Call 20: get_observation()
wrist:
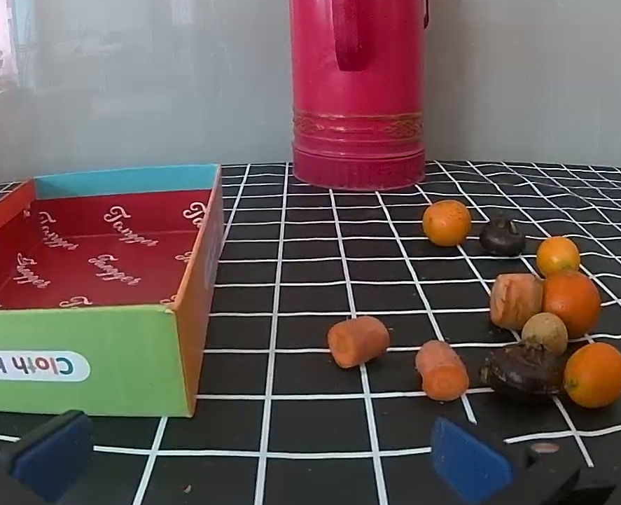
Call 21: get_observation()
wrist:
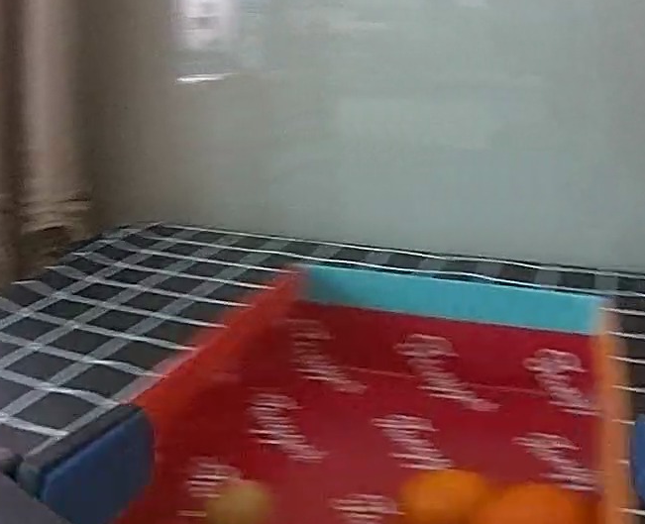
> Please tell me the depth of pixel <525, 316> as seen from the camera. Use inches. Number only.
14.4
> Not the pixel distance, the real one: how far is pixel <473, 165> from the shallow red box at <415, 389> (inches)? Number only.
11.4
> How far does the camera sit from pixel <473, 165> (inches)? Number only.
24.3
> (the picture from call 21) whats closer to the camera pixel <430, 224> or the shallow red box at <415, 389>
shallow red box at <415, 389>
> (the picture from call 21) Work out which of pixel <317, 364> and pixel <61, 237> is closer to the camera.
pixel <317, 364>
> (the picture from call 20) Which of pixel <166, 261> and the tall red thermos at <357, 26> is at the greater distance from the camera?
tall red thermos at <357, 26>
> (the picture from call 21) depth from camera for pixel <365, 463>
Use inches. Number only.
12.6
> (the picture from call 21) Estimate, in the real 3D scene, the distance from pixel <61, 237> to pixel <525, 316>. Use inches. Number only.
19.7
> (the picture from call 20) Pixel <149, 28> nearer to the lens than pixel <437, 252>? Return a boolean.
False
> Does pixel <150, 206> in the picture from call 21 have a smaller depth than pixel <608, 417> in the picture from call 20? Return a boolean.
False
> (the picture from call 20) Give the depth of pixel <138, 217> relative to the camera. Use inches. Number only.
16.5
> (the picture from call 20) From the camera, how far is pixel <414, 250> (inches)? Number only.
15.5
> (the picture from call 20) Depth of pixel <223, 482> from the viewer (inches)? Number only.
7.4
